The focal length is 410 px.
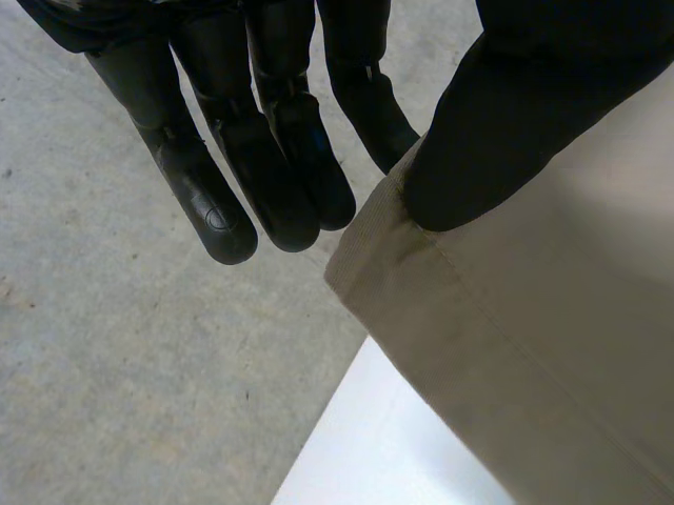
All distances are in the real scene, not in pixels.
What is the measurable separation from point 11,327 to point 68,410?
0.117 metres

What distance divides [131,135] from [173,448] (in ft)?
1.318

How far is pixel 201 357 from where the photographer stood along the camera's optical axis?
0.527m

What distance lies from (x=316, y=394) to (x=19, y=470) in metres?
0.347

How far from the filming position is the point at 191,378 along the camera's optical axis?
1.708 feet

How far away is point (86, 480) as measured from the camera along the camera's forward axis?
47.6 centimetres

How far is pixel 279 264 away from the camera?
0.571 metres

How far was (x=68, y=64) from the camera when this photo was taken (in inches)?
20.53

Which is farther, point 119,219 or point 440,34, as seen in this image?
point 440,34

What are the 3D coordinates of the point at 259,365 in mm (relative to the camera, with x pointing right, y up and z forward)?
(-104, -145, 547)

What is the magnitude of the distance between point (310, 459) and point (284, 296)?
20.9 cm

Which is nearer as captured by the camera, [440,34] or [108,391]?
[108,391]

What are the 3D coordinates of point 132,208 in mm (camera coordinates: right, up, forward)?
(-262, 60, 524)

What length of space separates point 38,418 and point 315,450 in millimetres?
322

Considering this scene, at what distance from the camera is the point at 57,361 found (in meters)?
0.481

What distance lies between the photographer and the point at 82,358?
19.25 inches

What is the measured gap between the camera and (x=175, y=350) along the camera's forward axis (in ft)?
1.703

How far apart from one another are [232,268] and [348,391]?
22.1 centimetres

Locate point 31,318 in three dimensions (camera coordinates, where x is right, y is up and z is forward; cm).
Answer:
(-35.9, -7.3, 47.8)

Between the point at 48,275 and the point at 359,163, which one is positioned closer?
the point at 48,275

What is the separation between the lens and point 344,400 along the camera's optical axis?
1.718 ft
